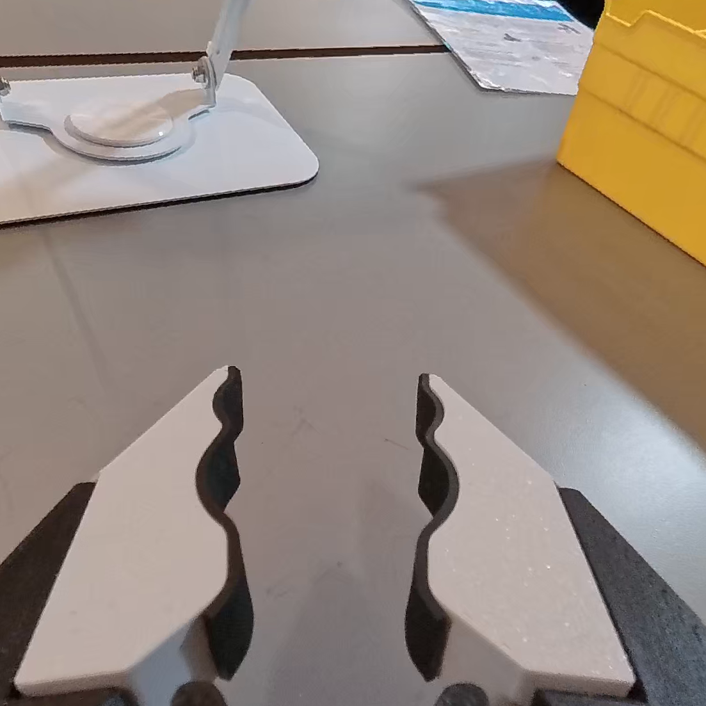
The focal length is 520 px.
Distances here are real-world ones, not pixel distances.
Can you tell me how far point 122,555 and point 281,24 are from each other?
595mm

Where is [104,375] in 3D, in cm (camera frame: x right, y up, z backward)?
(-10.8, -1.2, -22.1)

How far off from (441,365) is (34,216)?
230 mm

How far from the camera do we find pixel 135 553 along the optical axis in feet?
0.242

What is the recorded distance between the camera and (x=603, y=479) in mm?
221

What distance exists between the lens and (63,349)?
8.95 inches

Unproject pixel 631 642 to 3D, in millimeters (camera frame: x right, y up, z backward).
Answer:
(36, -38, -63)

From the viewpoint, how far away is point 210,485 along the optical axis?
0.301ft

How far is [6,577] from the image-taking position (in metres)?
0.069

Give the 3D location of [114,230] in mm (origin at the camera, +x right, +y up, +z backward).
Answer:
(-132, 64, -292)

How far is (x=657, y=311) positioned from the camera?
313 mm

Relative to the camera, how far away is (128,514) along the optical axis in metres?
0.081

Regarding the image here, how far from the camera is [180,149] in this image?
0.355 meters

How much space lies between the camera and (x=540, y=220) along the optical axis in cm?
36.7
